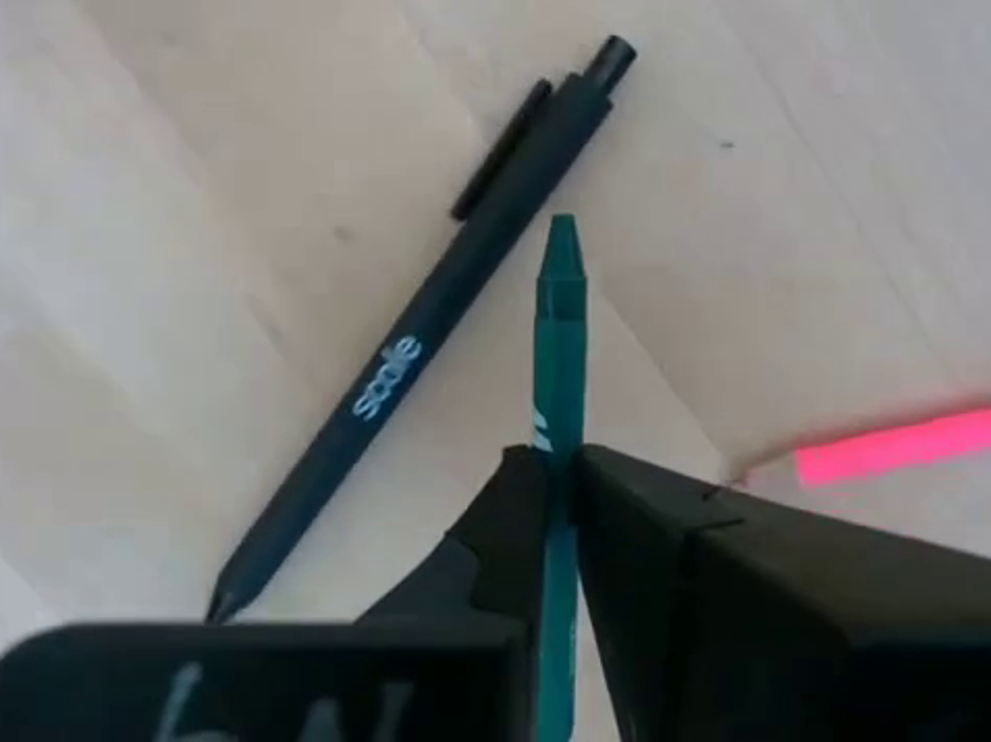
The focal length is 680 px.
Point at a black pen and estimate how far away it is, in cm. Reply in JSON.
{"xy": [557, 119], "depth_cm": 12.3}
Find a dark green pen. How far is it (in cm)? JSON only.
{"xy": [564, 283], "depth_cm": 10.0}
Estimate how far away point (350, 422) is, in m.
0.137
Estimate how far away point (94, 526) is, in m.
0.149
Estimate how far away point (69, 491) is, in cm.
14.7
